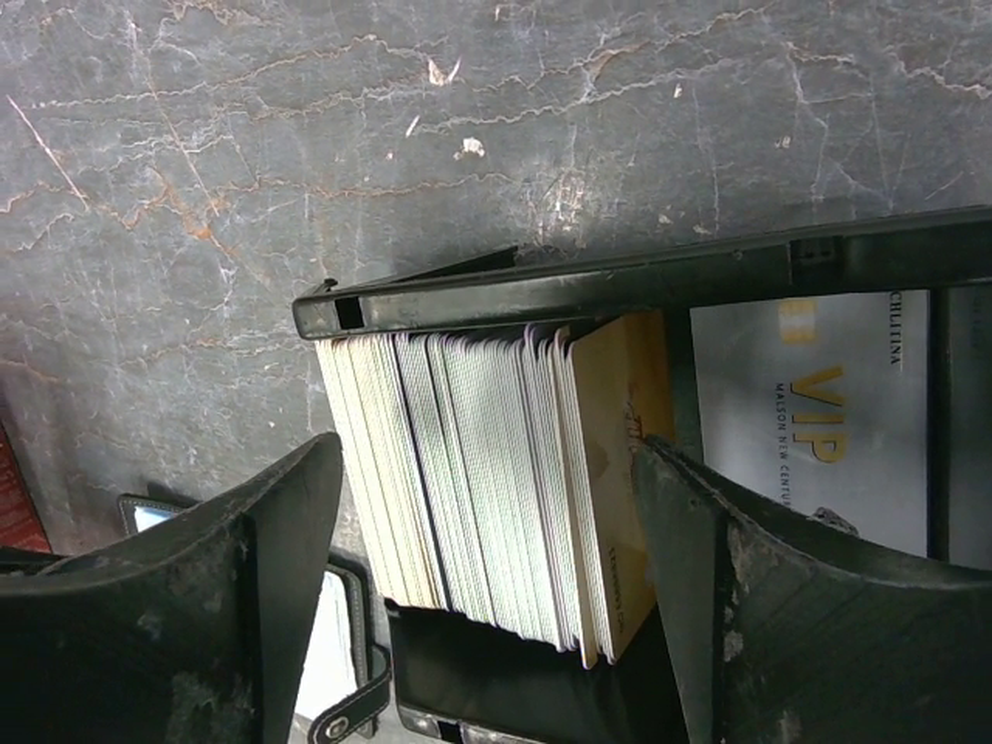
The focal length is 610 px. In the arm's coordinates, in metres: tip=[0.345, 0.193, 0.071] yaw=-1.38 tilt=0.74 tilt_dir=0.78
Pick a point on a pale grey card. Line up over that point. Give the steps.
Pale grey card: at (808, 419)
Going straight down, the gripper lands at: (490, 441)
Gap right in the picture ≈ 0.072 m
Gap up in the picture ≈ 0.001 m
Picture right, in the arm's axes = (cos(yaw), sin(yaw)) = (cos(-1.38), sin(-1.38)) = (0.190, -0.982)
Picture up, in the arm's axes = (-sin(yaw), cos(yaw)) = (0.982, 0.190)
Move = gap right * picture right + gap up * picture up = 0.072 * (0.190, -0.982) + 0.001 * (0.982, 0.190) = (0.015, -0.071) m
New position = tip + move = (0.345, 0.193) + (0.015, -0.071) = (0.360, 0.122) m
Length of the move = sqrt(0.015^2 + (-0.071)^2) = 0.073 m
Lined up to begin with (within 0.02 m)? 0.073 >= 0.02, so no
